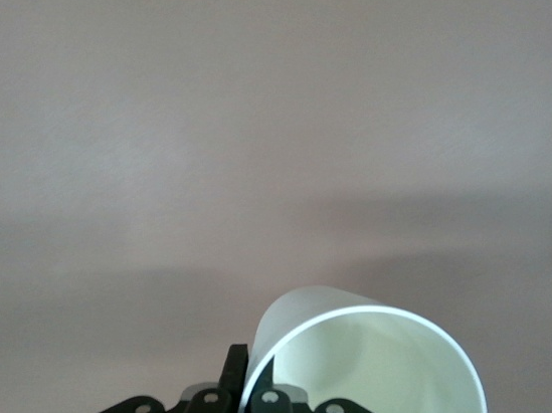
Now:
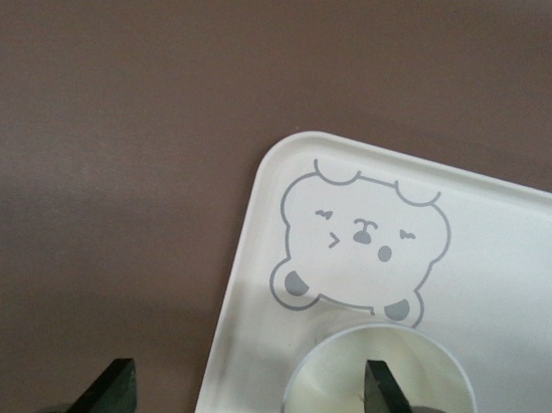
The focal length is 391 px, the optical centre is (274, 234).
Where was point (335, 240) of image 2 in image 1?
out of view
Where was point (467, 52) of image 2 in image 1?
out of view
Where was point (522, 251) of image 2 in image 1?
out of view
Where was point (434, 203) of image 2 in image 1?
out of view
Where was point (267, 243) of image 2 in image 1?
out of view
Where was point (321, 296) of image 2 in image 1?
out of view
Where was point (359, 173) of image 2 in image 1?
out of view
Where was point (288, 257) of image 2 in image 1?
out of view
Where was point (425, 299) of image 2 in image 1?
out of view
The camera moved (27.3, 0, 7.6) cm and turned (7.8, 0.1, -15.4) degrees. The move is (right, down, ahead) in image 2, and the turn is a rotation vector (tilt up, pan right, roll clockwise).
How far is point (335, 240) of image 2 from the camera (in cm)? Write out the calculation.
Match in image 1: out of view, so can't triangulate
Depth ~ 23.2 cm
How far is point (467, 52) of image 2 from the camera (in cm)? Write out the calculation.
Match in image 1: out of view, so can't triangulate
Depth ~ 23.8 cm
